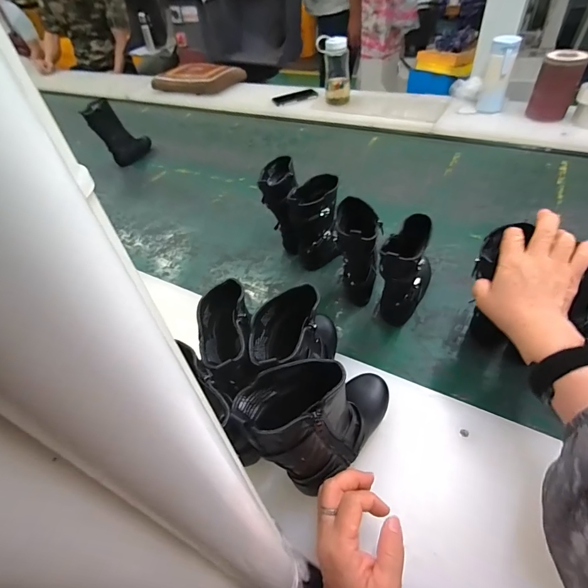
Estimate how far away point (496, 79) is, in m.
0.989
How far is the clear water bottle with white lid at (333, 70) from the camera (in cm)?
118.7
